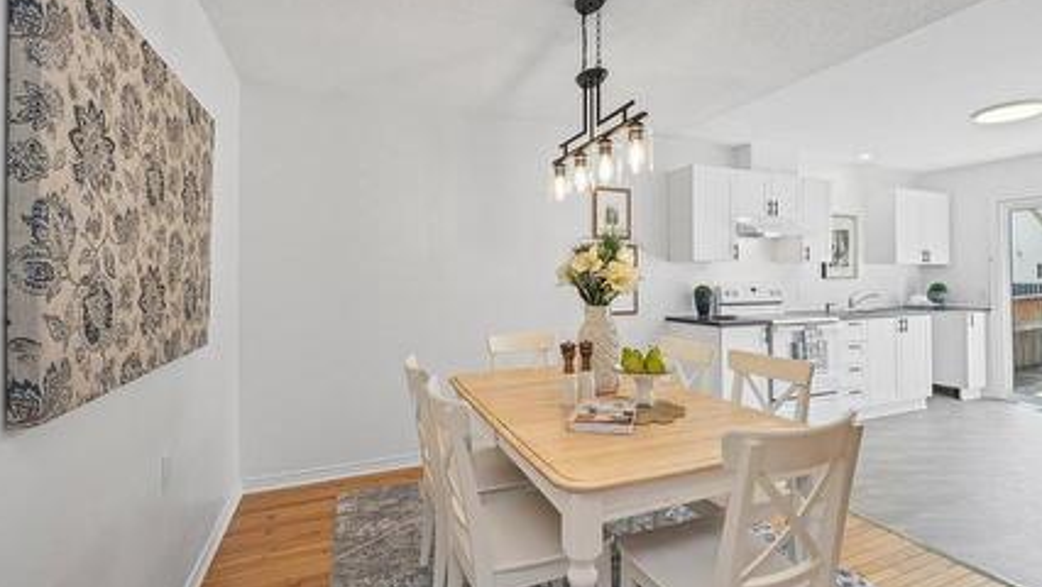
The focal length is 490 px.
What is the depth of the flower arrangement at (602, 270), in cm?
184.2
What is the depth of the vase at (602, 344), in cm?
191.0
